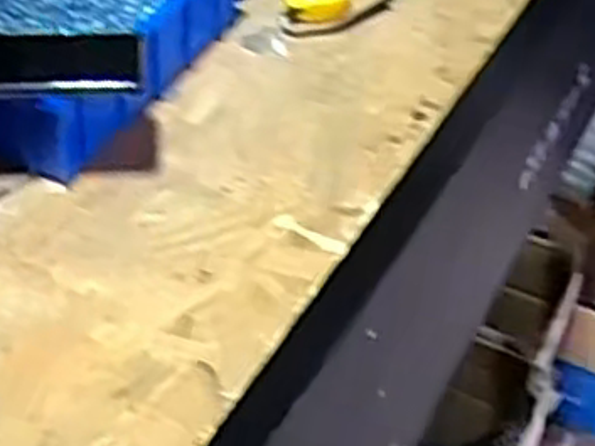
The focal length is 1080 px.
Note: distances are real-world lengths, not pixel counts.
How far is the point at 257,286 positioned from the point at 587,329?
863 mm

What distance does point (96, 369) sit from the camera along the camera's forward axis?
27.71 inches

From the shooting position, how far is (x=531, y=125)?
39.88 inches

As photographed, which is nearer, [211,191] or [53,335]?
[53,335]

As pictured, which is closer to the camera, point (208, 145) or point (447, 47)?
point (208, 145)

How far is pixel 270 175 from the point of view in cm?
85.3

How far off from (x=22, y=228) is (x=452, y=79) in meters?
0.400

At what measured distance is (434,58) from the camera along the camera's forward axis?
39.11 inches

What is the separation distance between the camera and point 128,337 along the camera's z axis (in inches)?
28.50

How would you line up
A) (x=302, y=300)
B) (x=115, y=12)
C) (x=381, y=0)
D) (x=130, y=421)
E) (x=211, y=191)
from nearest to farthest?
1. (x=130, y=421)
2. (x=302, y=300)
3. (x=211, y=191)
4. (x=115, y=12)
5. (x=381, y=0)

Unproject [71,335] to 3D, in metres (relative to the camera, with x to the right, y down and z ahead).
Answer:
(-0.152, 0.076, 0.723)

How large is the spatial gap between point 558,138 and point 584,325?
1.953 ft

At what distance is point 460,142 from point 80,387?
0.396m

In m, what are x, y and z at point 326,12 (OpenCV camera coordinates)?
(0.027, -0.202, 1.029)

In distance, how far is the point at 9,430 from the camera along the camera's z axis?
66.0 cm

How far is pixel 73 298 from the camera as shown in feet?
2.467

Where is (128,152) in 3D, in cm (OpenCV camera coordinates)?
(-13.6, -5.7, 86.8)

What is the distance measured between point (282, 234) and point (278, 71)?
0.699ft

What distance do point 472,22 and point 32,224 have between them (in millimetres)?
483

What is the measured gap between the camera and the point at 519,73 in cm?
104.3

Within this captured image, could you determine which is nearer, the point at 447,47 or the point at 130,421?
the point at 130,421

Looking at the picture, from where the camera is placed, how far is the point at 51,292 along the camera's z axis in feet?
2.464

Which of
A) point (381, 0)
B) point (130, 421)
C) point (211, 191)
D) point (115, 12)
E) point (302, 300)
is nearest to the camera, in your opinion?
point (130, 421)
